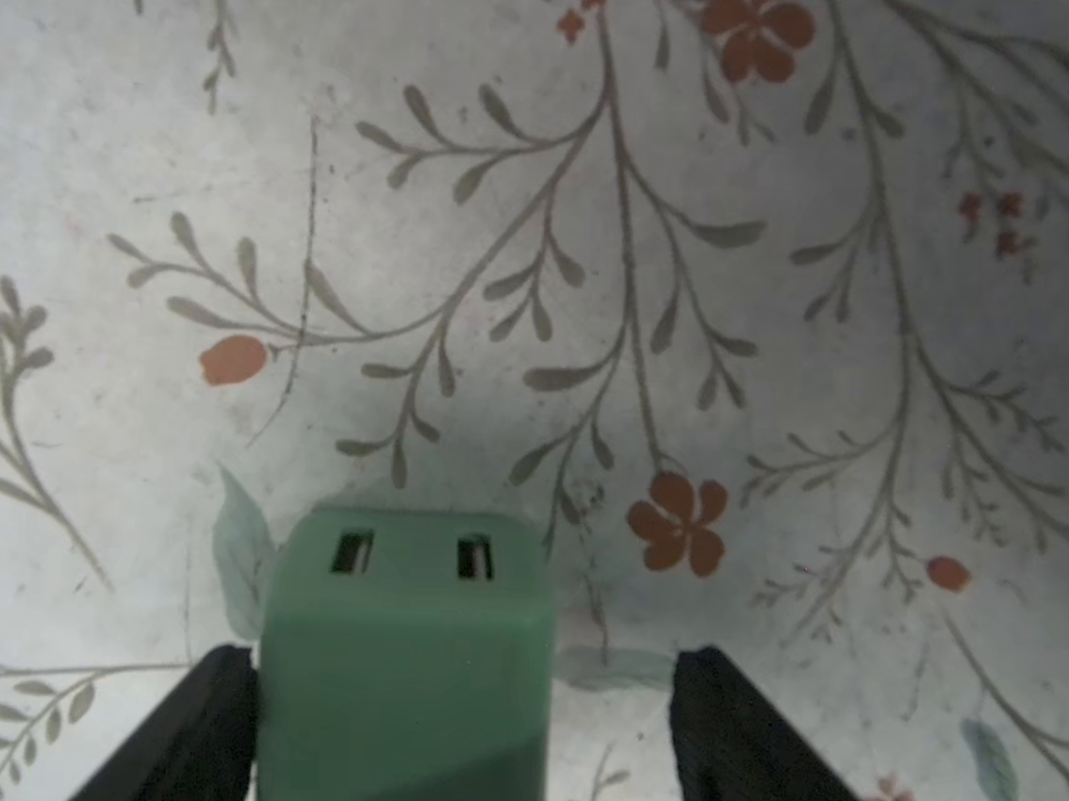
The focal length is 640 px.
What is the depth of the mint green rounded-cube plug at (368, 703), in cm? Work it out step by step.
Physical size ≈ 3.8 cm
Edge pixels: (261, 699), (549, 712)
Size in the image = √((549 − 261)² + (712 − 699)²) = 288 px
Depth = focal length × physical size / size in the image = 640 × 3.8 / 288 = 8.4 cm
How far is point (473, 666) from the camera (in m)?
0.083
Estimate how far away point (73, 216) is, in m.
0.096
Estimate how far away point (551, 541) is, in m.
0.108
